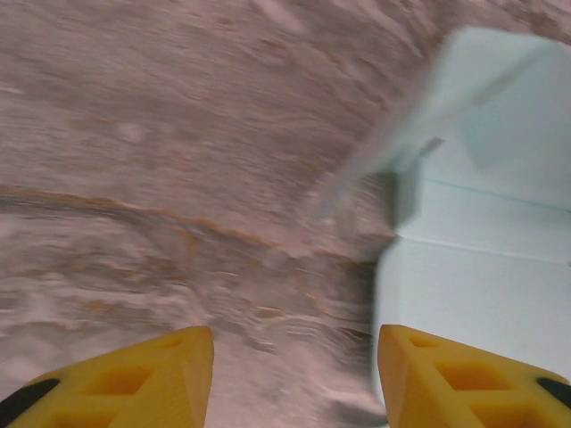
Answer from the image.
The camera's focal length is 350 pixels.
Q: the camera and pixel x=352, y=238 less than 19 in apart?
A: yes
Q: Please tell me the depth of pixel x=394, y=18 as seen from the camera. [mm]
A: It's about 238 mm away.
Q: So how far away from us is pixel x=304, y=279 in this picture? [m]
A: It's roughly 0.189 m from the lens.
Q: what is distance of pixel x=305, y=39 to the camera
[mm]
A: Its depth is about 214 mm.
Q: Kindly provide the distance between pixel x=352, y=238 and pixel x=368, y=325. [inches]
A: Just about 2.0 in.
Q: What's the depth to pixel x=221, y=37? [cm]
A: 19.7 cm, roughly.
